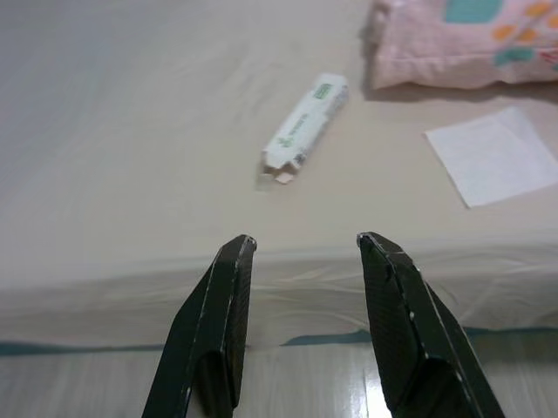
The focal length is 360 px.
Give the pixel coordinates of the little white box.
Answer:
(305, 122)

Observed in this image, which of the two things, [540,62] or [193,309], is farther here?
[540,62]

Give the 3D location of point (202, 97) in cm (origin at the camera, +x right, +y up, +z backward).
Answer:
(-10.2, 14.1, -45.3)

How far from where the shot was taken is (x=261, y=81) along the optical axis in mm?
451

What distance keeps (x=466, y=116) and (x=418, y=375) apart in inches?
15.43

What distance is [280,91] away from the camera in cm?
43.7

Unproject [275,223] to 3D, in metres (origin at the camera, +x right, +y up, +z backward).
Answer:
(-0.007, -0.015, -0.357)

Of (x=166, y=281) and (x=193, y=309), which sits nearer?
(x=193, y=309)

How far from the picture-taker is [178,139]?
0.43 m

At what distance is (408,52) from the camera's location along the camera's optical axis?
39.8 cm

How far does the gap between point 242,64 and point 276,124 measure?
122 millimetres

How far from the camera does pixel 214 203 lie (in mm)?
378

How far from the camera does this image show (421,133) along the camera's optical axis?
1.266ft

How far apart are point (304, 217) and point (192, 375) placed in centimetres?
29.6

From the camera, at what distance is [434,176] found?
36.5cm

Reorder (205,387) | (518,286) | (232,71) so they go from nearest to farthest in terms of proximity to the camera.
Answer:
(205,387), (518,286), (232,71)

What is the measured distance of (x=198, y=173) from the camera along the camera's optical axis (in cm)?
39.9
